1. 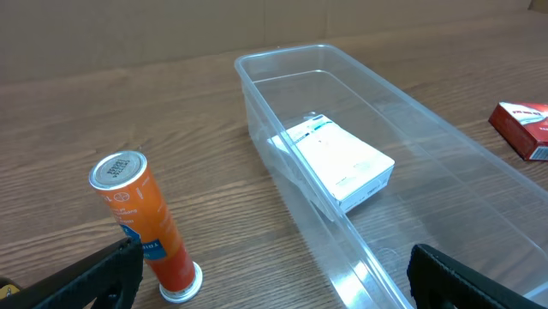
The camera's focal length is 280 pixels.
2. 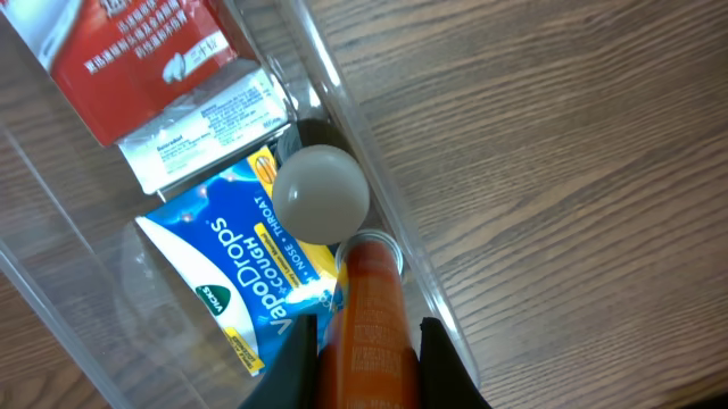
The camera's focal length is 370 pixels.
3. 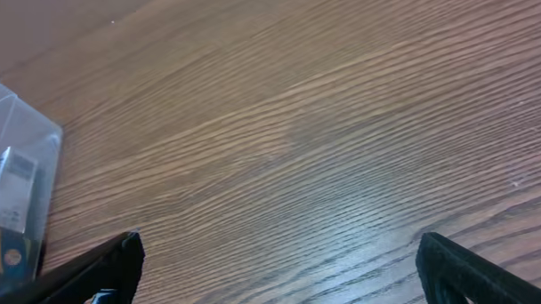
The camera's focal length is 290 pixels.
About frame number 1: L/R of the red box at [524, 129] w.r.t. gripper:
Right.
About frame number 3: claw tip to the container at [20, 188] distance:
0.33 meters.
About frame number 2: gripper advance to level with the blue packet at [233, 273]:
0.09 meters.
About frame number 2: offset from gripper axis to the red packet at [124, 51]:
0.09 meters left; 0.06 meters up.
